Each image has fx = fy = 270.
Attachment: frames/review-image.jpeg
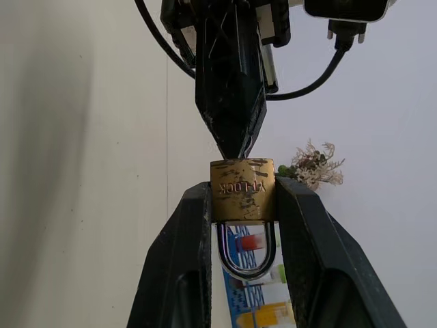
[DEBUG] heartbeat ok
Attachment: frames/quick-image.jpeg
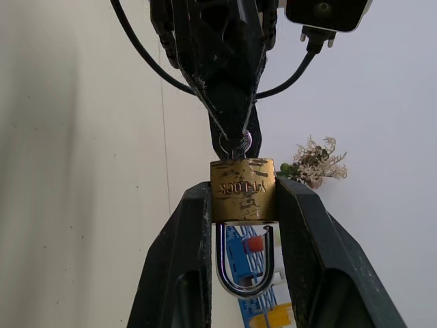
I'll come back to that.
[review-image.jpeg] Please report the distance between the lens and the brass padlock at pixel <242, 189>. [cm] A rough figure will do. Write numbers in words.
Nine centimetres.
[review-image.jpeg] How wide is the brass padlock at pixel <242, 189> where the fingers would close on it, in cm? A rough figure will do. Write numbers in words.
Two centimetres.
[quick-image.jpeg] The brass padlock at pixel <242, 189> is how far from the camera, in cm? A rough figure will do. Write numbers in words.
Nine centimetres.
